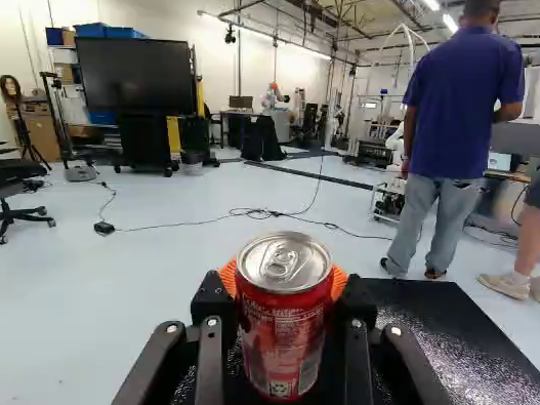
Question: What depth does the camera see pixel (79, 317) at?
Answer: About 52.7 in.

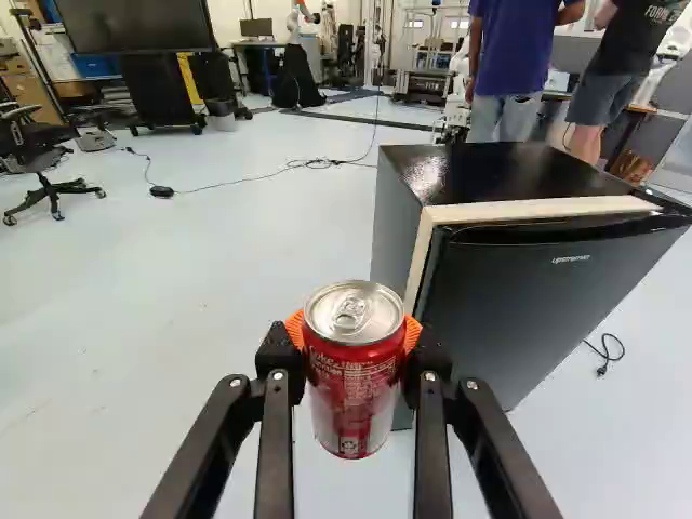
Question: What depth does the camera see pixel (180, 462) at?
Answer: About 3.5 in.

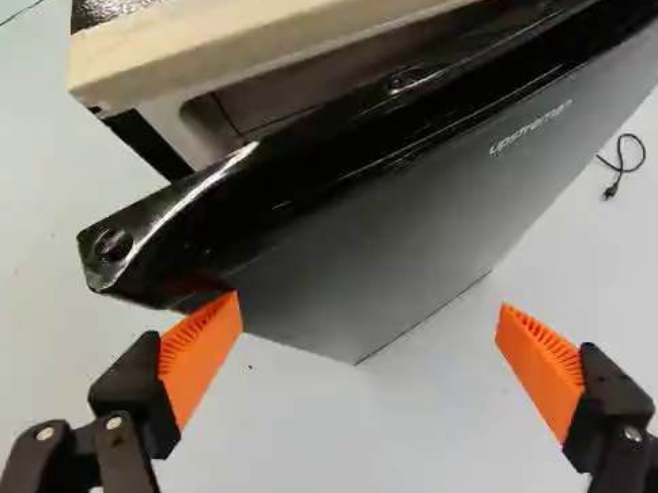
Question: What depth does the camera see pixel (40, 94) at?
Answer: About 58.9 in.

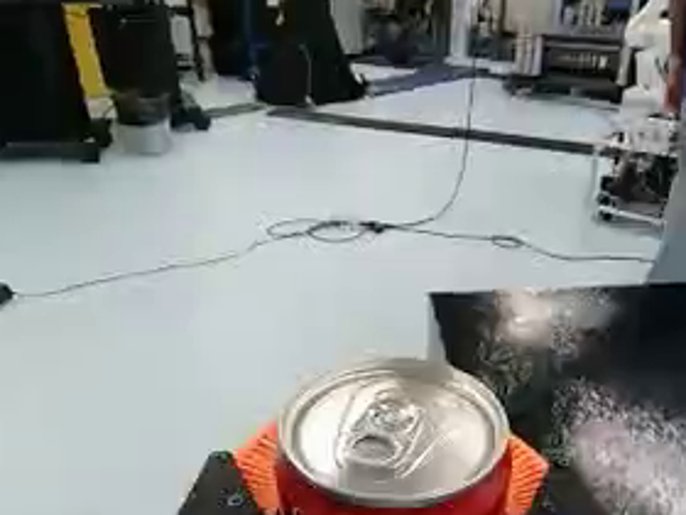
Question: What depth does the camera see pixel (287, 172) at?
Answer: About 151.0 in.

